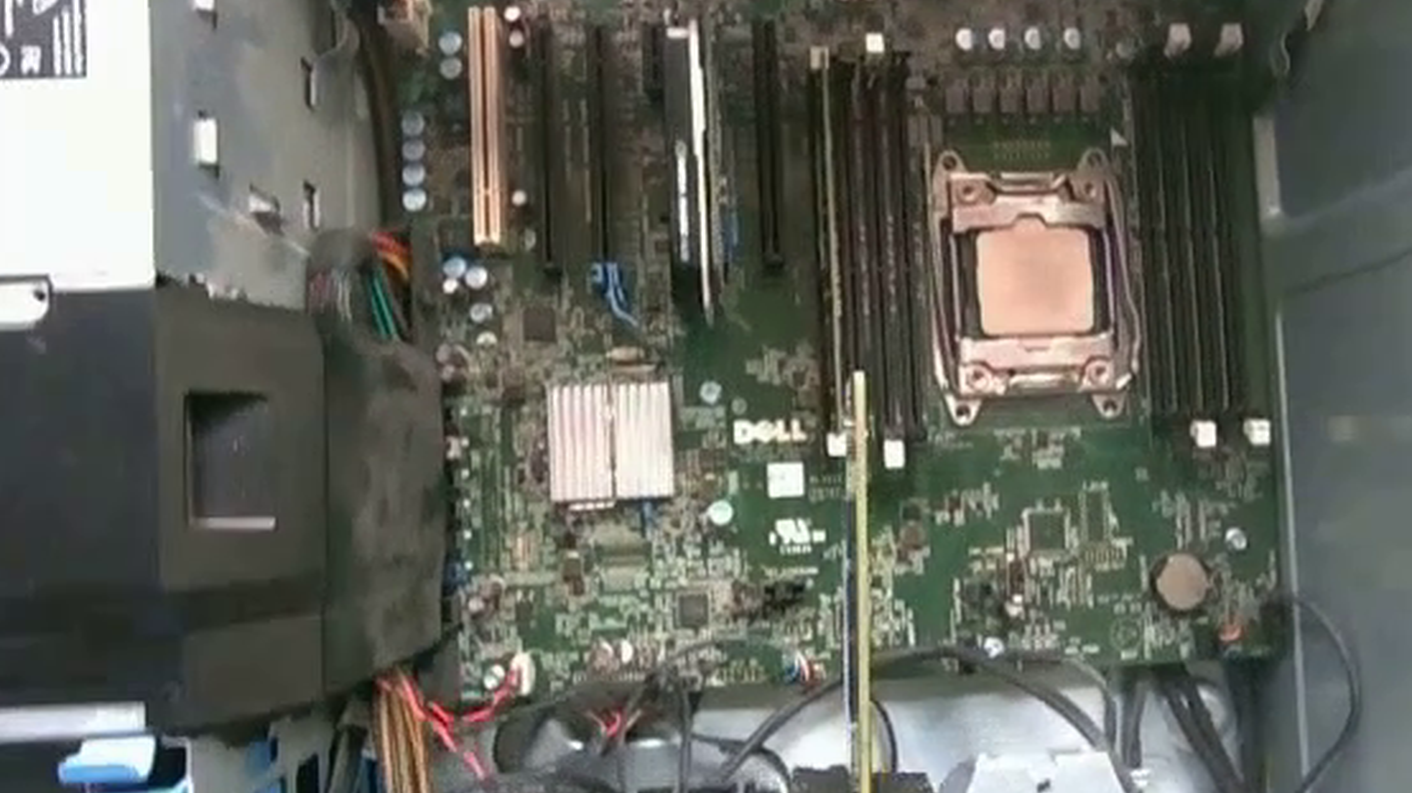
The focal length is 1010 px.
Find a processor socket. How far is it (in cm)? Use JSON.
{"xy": [1030, 294], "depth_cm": 37.3}
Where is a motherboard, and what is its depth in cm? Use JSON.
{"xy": [916, 154], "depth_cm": 38.0}
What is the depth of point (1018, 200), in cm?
37.6
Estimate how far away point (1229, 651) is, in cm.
37.9
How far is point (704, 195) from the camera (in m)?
0.305
